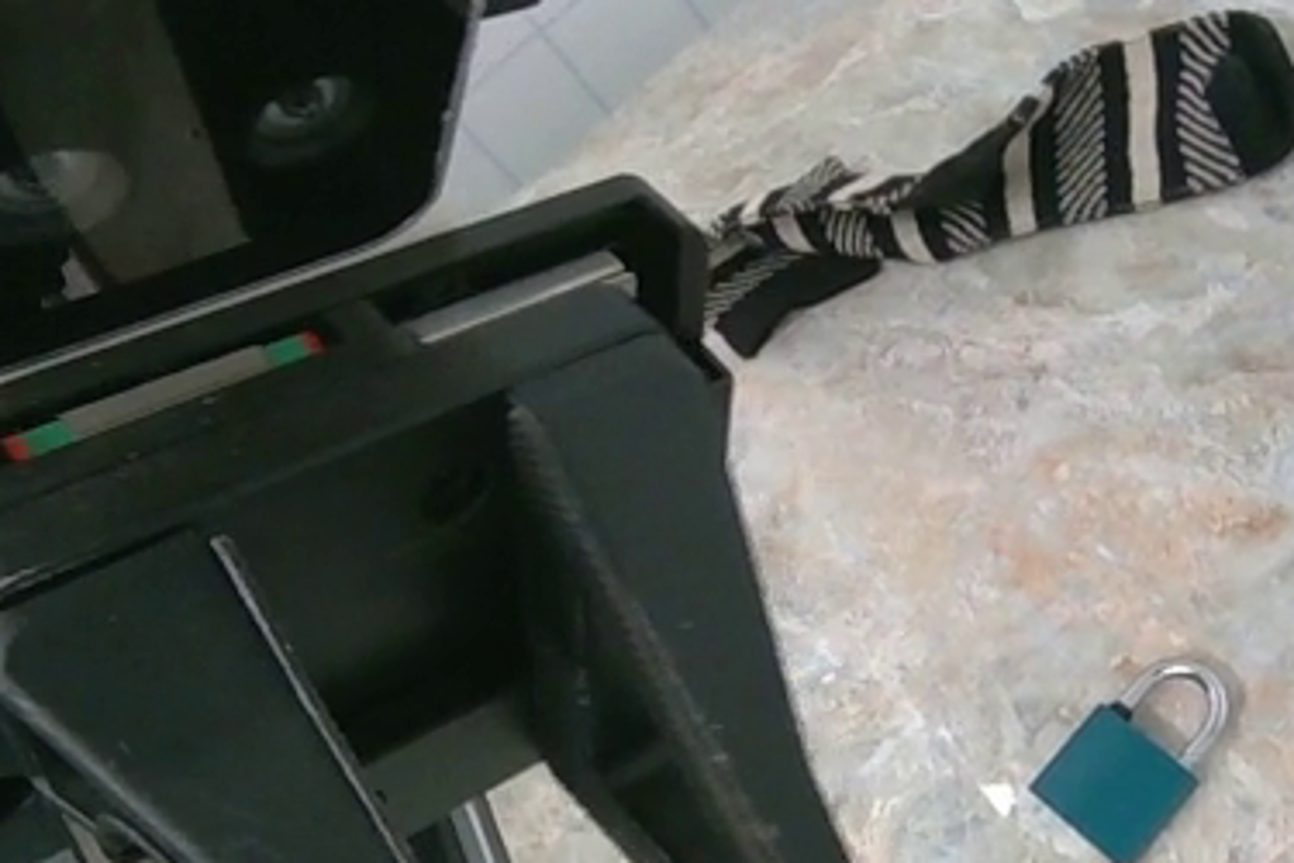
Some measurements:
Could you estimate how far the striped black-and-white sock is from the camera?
0.499 m.

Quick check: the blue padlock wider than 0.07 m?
No.

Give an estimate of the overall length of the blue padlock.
0.061 m.

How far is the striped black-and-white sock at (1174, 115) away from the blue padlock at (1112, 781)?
0.254 m.

